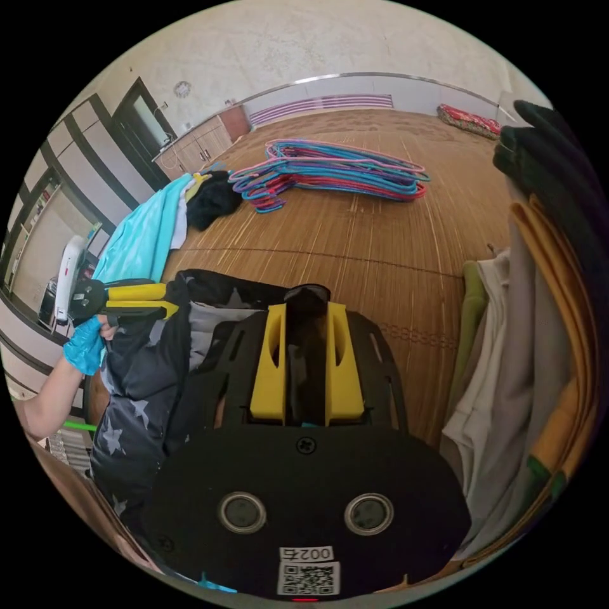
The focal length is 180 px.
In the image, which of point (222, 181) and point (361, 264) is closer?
point (361, 264)

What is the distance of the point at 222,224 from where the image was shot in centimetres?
37.4

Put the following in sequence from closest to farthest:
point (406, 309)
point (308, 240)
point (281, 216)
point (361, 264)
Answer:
point (406, 309) < point (361, 264) < point (308, 240) < point (281, 216)

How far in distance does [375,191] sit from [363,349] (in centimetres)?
33.1

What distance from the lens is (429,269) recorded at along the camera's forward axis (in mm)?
214

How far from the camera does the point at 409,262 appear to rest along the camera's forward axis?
0.226 metres

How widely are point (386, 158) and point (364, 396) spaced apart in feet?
1.189

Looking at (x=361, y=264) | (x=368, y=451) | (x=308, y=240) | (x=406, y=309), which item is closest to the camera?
(x=368, y=451)

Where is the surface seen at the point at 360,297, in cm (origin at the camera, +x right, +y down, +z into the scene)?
(7.0, -1.2, 22.1)

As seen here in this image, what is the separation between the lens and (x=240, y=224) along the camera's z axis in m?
0.352

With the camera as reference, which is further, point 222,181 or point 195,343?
point 222,181

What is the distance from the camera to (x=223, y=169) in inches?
26.03

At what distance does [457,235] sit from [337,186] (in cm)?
25.2

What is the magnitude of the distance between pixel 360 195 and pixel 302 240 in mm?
168

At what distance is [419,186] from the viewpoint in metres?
0.242

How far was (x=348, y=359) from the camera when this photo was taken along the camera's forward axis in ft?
0.255

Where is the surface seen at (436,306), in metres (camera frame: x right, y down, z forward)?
(0.168, 0.000, 0.191)

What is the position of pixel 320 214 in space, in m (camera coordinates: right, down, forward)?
(0.027, -0.173, 0.308)

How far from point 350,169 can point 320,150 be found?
0.211 meters

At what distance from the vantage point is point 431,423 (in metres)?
0.140

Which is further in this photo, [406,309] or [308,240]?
[308,240]

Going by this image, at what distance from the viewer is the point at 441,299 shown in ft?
0.635

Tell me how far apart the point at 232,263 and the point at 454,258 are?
14.73 inches
